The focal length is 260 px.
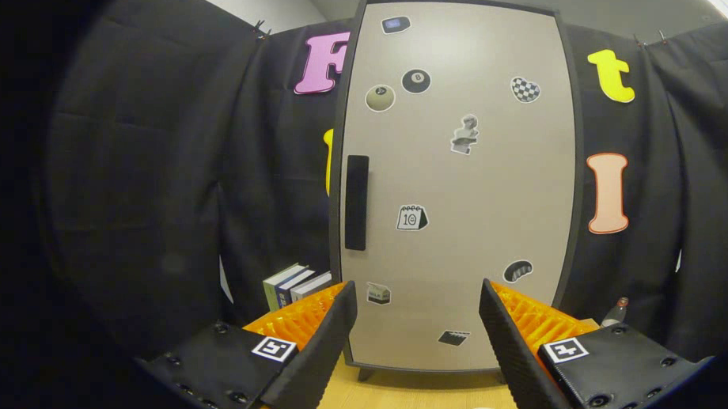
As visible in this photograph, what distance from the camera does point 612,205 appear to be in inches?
22.34

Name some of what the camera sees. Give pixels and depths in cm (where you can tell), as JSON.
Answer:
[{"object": "shoe cabinet", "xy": [459, 181], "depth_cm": 33.7}, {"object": "black cloth wall", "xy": [174, 189]}, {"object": "small bottle", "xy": [616, 312], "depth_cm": 38.6}, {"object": "dark vertical handle", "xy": [356, 202], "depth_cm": 36.3}]

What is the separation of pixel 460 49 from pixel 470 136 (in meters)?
0.166

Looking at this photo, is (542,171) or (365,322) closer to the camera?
(542,171)

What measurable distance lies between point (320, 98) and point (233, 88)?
1.557 ft

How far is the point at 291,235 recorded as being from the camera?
3.049 feet

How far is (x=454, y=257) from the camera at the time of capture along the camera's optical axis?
35.5 centimetres

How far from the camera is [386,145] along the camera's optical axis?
355 millimetres

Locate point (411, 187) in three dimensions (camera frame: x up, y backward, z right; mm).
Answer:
(27, -354, 66)

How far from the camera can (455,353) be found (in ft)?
1.270

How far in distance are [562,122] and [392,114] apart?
0.853 feet

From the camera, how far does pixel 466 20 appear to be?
0.299 metres

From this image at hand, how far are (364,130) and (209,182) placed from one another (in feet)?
2.830

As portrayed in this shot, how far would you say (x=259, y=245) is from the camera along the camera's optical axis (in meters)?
0.964

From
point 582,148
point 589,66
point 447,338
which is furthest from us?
point 589,66

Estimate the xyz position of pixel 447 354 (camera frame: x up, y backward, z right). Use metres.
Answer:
(-0.326, -0.391, 0.132)

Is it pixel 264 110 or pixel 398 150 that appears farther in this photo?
pixel 264 110

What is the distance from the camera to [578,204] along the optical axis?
29.5 centimetres
